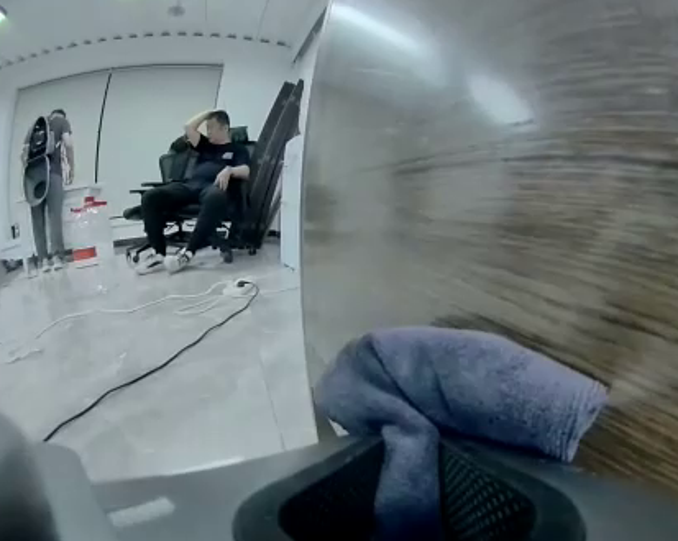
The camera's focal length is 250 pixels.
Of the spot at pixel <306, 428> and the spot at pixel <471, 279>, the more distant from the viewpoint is the spot at pixel <306, 428>.
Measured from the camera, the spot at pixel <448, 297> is 87 mm away.
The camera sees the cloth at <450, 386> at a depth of 82 mm.
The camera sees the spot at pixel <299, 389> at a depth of 511 mm.
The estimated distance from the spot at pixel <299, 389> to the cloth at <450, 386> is 495 mm.
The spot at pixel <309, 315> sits 288 mm from the camera.
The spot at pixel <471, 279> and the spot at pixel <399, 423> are 67 mm apart.
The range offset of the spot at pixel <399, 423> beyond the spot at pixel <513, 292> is 27 mm.
